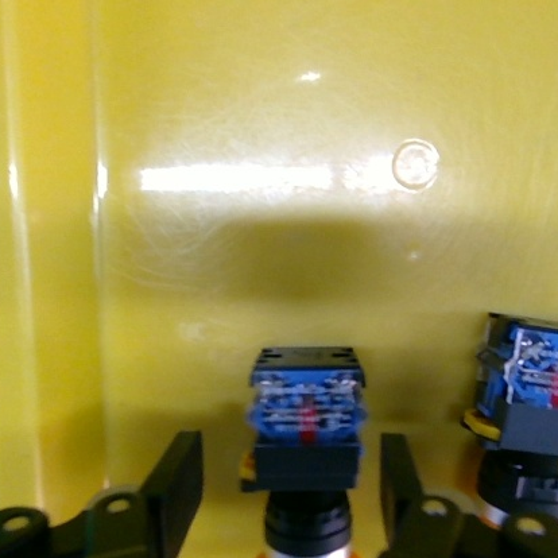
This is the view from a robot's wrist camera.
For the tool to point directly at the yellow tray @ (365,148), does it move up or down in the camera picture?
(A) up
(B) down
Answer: (A)
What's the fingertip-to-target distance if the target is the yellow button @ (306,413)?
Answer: 1.8cm
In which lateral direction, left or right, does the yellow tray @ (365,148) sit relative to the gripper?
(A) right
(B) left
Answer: (A)
